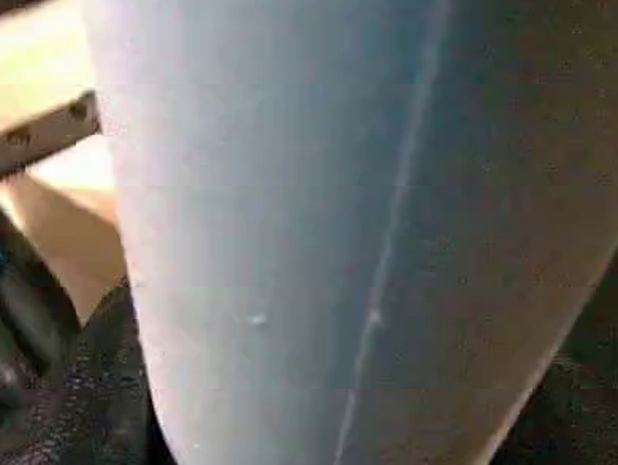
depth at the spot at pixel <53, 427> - 69mm
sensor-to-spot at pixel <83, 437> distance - 68mm
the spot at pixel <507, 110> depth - 41mm
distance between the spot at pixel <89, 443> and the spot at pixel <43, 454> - 5mm
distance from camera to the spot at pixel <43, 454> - 65mm
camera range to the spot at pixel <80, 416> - 70mm
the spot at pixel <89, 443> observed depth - 67mm
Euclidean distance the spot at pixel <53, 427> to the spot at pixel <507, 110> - 59mm
